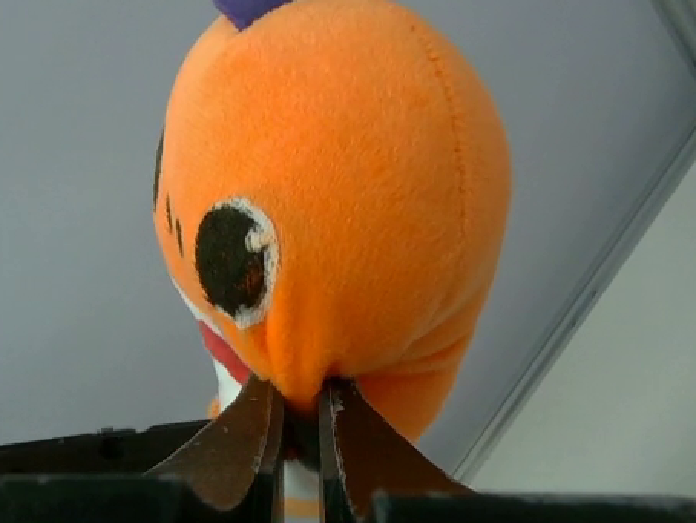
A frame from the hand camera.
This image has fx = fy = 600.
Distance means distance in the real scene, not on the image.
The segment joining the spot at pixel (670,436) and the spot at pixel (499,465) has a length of 17.6 cm.
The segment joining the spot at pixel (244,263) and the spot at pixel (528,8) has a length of 64.2 cm.
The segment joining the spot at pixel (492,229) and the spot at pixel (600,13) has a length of 68.0 cm.
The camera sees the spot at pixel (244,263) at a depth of 10.9 cm.
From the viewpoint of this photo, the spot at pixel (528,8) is 65.3 cm away.
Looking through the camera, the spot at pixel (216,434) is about 9.0 cm away.
